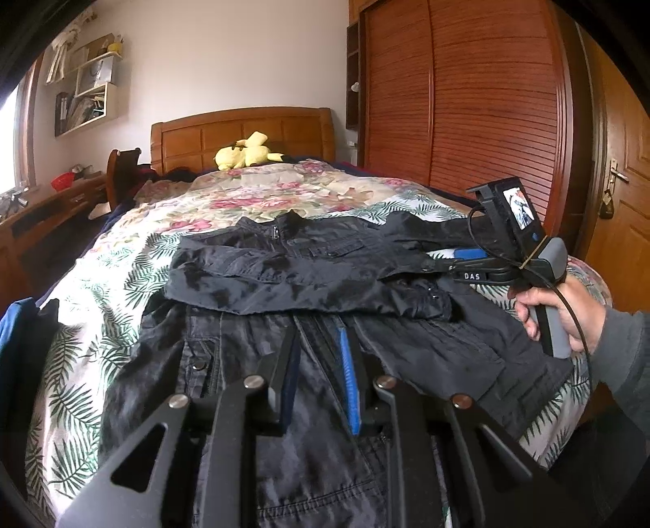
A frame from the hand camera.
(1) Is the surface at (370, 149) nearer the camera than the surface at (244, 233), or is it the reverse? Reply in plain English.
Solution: The surface at (244, 233) is closer to the camera.
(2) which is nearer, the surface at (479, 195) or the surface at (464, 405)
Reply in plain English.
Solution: The surface at (464, 405), I think.
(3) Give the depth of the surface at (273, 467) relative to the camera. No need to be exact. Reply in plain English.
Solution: It's roughly 14 cm from the lens.
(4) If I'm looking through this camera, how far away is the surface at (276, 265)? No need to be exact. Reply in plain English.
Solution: Around 44 cm.
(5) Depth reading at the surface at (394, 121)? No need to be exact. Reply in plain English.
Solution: It's roughly 129 cm from the lens.
